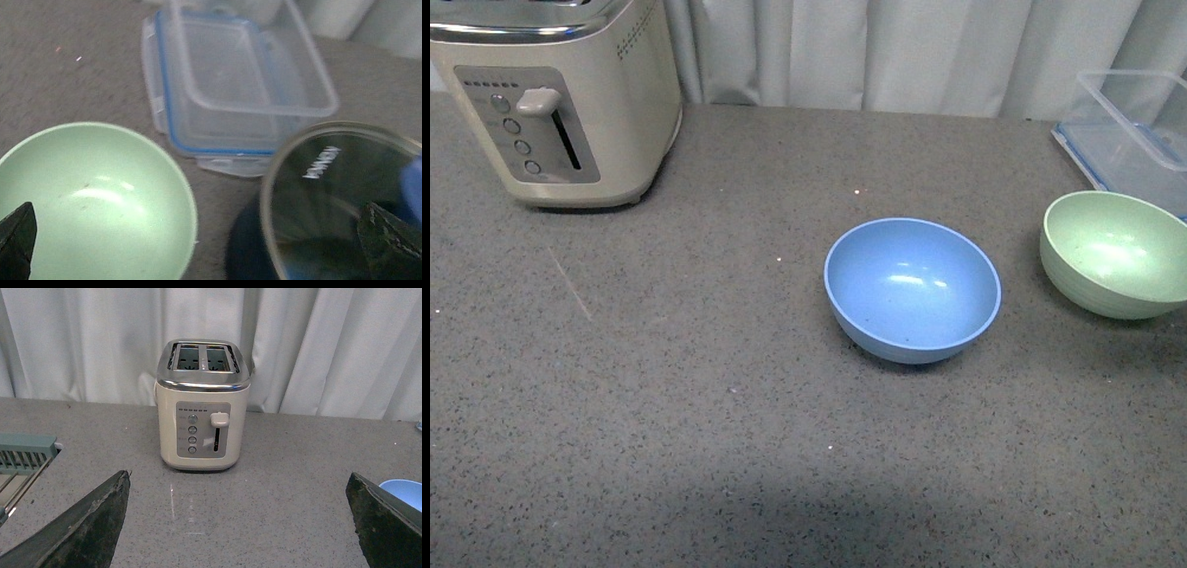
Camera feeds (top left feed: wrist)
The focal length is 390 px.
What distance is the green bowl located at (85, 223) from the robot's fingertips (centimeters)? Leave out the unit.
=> 20.0
